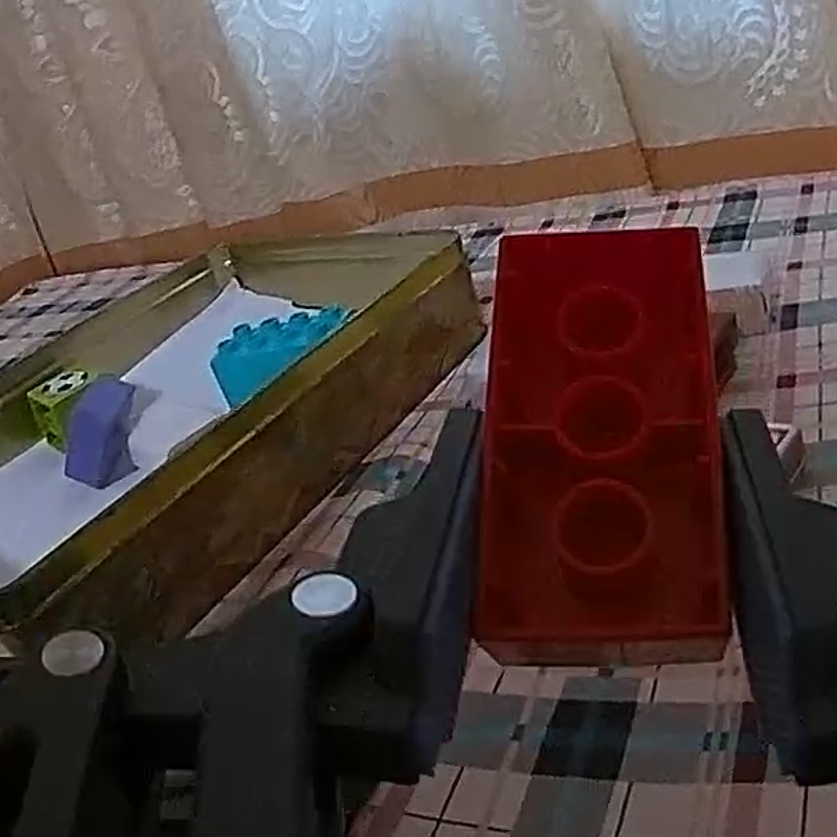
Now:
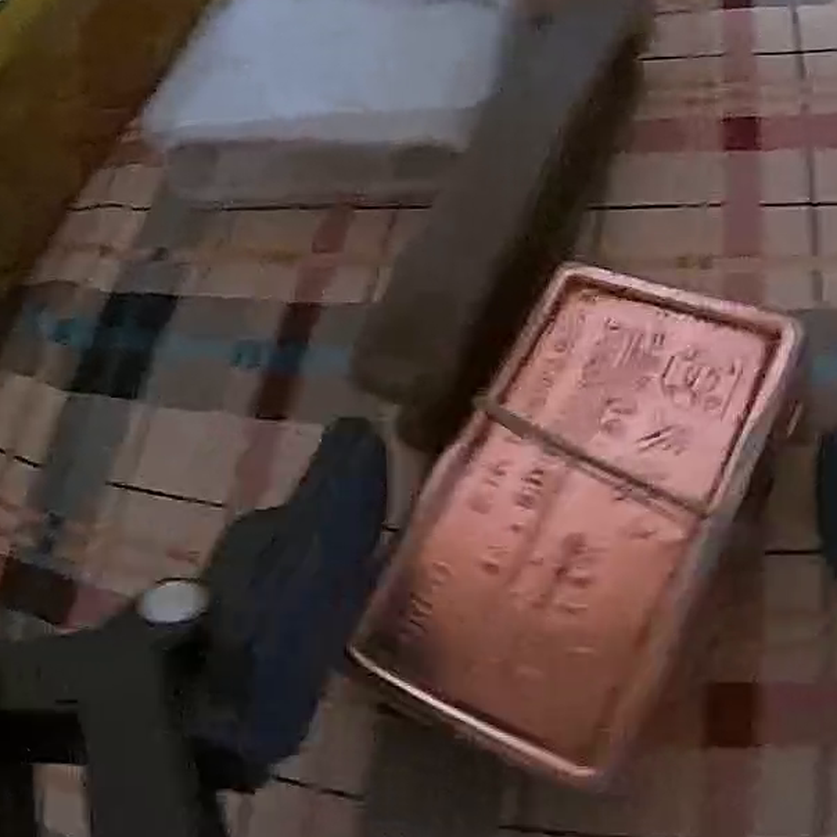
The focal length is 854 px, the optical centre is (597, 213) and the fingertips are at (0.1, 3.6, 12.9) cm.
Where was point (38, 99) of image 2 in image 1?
[384, 363]
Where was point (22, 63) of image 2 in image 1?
[381, 339]
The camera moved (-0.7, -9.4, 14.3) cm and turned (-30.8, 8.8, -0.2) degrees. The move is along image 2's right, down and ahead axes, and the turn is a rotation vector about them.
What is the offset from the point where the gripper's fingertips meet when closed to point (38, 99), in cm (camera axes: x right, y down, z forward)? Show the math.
In image 1: (384, 363)
Lens distortion: too large to triangulate
Depth: about 17.2 cm
Right of the camera: about -13.5 cm
Down from the camera: about -2.8 cm
From the fingertips = (right, down, depth) - fingertips = (-13.5, -2.8, 17.2) - (0.1, 3.6, 12.9) = (-13.6, -6.4, 4.3) cm
Between the fingers? no
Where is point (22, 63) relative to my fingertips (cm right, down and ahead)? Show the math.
In image 1: (381, 339)
Lens distortion: too large to triangulate
Depth: about 16.5 cm
Right of the camera: about -13.5 cm
Down from the camera: about -3.5 cm
From the fingertips = (right, down, depth) - fingertips = (-13.5, -3.5, 16.5) - (0.1, 3.6, 12.9) = (-13.6, -7.1, 3.6) cm
Between the fingers? no
